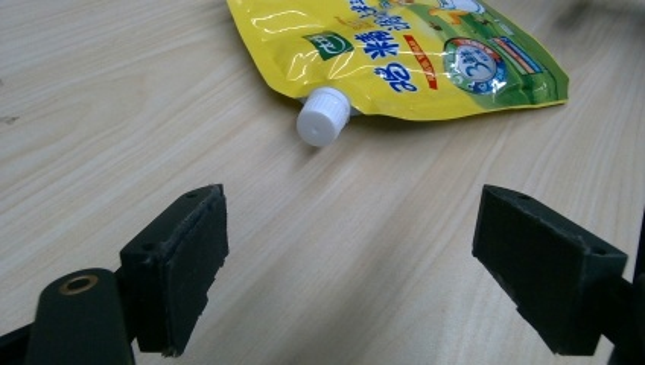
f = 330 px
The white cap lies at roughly 6 in from the camera.
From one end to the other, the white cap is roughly 1 in.
